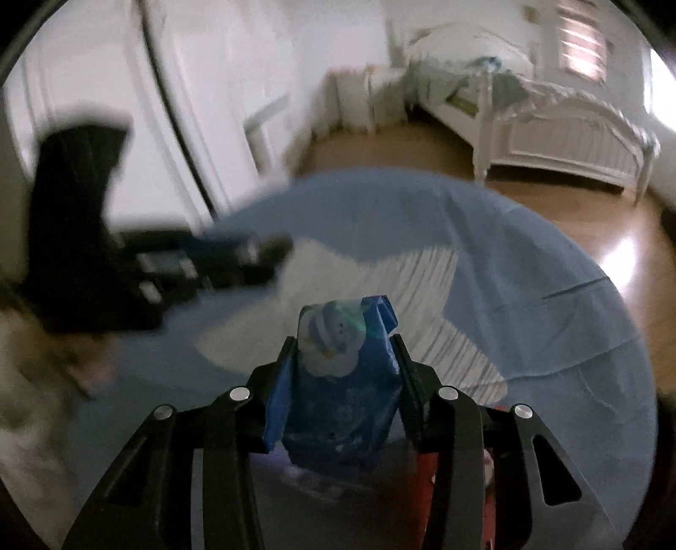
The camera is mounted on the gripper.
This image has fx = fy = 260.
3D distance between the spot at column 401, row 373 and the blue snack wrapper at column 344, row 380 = 2 centimeters
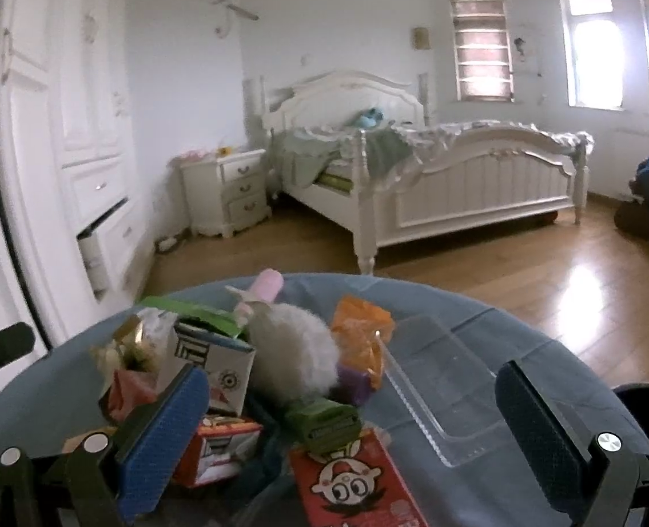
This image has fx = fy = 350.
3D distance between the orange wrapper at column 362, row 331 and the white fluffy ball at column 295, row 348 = 8 centimeters
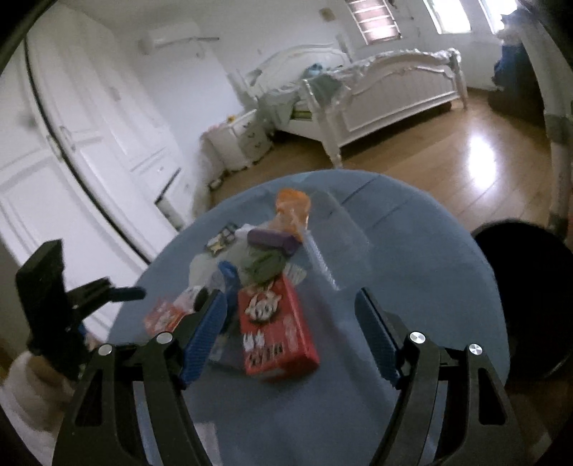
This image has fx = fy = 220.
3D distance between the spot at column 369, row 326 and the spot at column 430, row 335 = 8 centimeters
